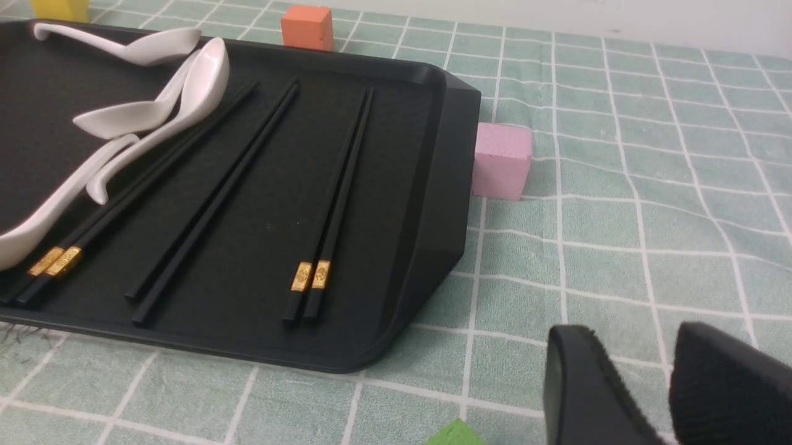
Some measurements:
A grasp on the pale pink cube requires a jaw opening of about 1.3 in.
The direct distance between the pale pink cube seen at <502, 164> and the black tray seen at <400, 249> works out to 3.5 in.
